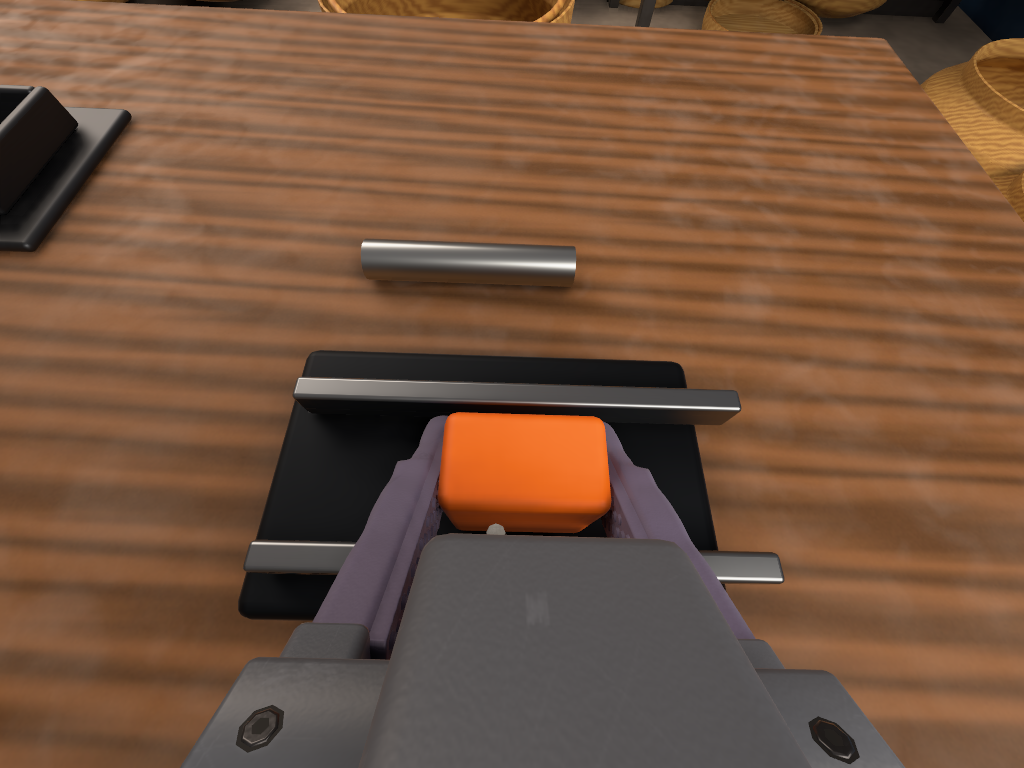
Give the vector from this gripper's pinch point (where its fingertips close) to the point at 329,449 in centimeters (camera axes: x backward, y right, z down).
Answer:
(-0.1, -7.9, 0.5)

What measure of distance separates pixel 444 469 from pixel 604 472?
4.6 centimetres

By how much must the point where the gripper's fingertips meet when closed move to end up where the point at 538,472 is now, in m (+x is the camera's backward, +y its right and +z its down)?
(0.051, 0.004, 0.003)

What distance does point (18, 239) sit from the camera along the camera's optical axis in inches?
10.32

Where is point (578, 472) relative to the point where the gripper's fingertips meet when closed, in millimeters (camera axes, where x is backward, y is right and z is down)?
(50, 16, 4)

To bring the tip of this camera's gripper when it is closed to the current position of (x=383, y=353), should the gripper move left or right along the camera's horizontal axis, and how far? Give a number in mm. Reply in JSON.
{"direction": "left", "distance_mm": 64}

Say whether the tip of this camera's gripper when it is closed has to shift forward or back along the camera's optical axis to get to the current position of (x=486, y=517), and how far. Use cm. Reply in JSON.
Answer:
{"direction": "back", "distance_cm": 4.5}

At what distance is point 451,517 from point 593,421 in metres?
0.053

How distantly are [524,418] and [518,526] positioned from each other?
0.135 ft

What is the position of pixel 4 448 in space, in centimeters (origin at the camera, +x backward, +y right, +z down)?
(-21.0, -26.2, 3.3)

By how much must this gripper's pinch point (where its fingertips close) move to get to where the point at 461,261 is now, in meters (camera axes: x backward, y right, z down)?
(-0.079, -0.034, -0.096)

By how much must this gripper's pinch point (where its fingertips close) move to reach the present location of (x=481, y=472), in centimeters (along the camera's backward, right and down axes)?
(5.1, -1.2, 0.3)

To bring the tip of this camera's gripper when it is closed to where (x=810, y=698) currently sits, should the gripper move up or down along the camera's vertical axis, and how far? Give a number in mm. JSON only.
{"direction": "down", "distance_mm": 19}

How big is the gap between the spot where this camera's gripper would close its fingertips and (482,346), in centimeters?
9.3

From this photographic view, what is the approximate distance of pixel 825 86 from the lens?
15.16 inches

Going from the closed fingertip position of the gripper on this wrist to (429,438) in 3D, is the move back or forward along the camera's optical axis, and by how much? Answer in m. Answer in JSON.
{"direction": "back", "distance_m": 0.024}

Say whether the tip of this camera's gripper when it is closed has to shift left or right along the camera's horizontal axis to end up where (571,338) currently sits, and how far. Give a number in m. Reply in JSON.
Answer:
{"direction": "right", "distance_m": 0.033}

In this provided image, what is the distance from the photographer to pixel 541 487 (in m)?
0.115

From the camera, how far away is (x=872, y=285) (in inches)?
10.88

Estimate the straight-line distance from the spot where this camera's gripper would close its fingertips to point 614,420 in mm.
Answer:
42
